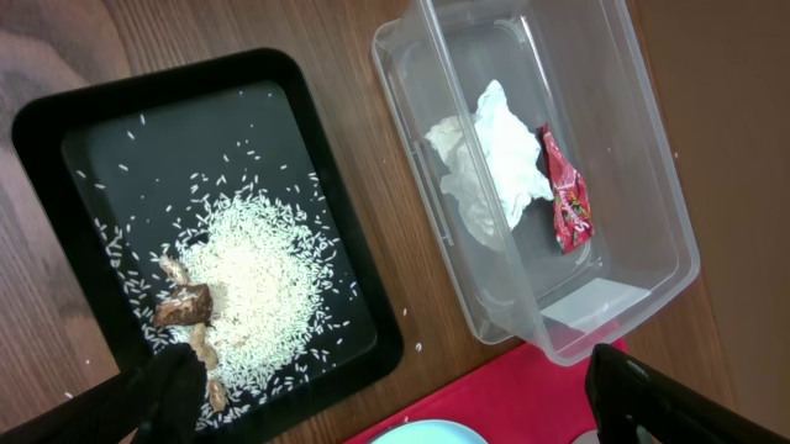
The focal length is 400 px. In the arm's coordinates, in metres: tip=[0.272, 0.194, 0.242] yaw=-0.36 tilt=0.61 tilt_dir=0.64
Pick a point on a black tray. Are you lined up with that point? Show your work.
Black tray: at (226, 100)
Going straight down, the gripper lands at: (286, 275)
Gap right in the picture ≈ -0.051 m
Gap up in the picture ≈ 0.141 m
Picture right, in the arm's axes = (cos(yaw), sin(yaw)) = (cos(-0.36), sin(-0.36)) = (0.936, -0.352)
Picture up, in the arm's axes = (-sin(yaw), cos(yaw)) = (0.352, 0.936)
Move = gap right * picture right + gap up * picture up = -0.051 * (0.936, -0.352) + 0.141 * (0.352, 0.936) = (0.002, 0.150) m
Target = tip + move = (0.272, 0.194) + (0.002, 0.150) = (0.274, 0.344) m
Distance to move = sqrt(0.002^2 + 0.150^2) = 0.150 m
Lined up (within 0.02 m)? 0.150 >= 0.02, so no
